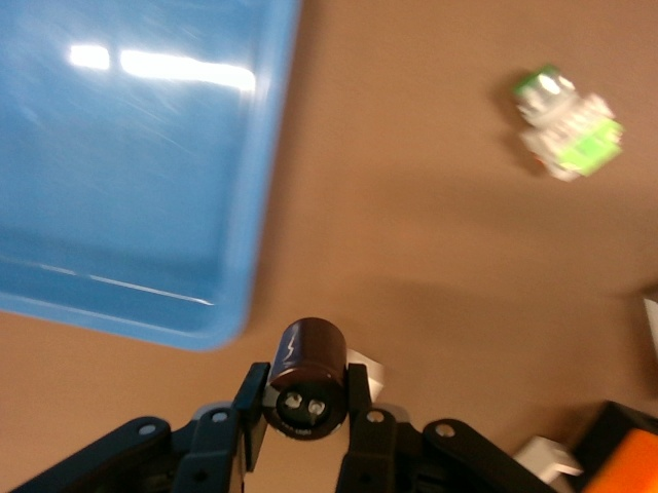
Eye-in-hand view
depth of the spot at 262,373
15.1 cm
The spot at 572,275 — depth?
28.0 cm
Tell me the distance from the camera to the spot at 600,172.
25.9 cm
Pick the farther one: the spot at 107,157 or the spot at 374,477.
the spot at 107,157
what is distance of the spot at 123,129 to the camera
26.1 cm
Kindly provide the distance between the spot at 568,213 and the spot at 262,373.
23.1 cm
